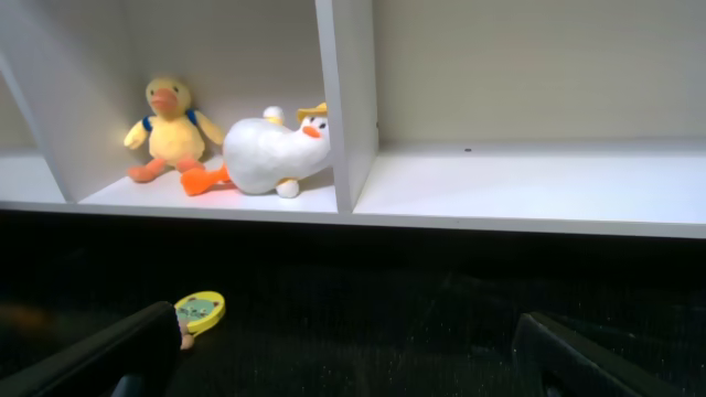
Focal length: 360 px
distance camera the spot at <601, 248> 38.0 centimetres.
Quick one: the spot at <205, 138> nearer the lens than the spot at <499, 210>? No.
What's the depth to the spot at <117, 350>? 7.1 centimetres.
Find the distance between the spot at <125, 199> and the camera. 38.0 centimetres.
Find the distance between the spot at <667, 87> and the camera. 39.5 centimetres.
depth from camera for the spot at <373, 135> 42.3 centimetres.
